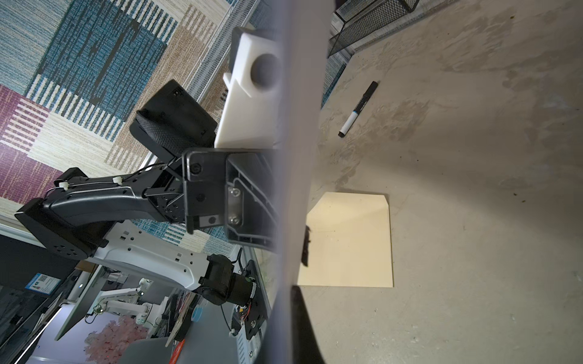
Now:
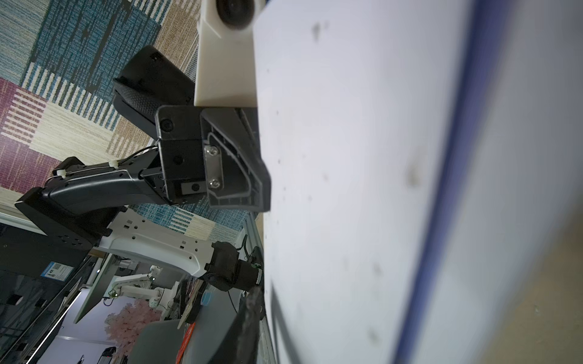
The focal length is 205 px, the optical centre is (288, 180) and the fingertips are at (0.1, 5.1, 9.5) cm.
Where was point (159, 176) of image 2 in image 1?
[163, 197]
